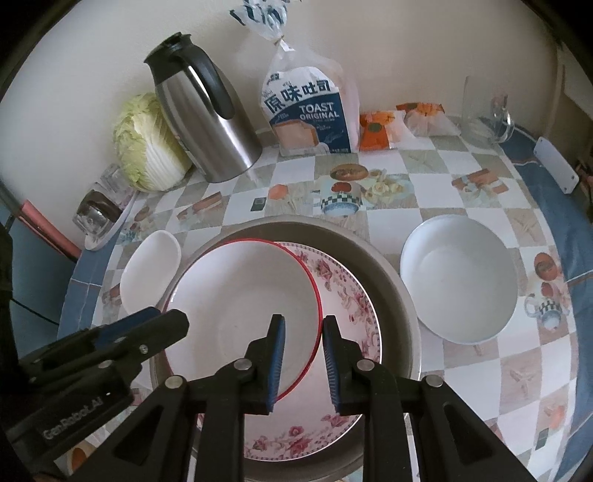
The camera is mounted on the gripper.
Could you work out the distance between the spot at (x=299, y=126) and the spot at (x=115, y=211) (meters)? Number only.
0.466
Which sits further from the lens, the spot at (x=395, y=301) or the spot at (x=269, y=337)?
spot at (x=395, y=301)
Which is at less depth: the spot at (x=299, y=126) or the spot at (x=315, y=251)?
spot at (x=315, y=251)
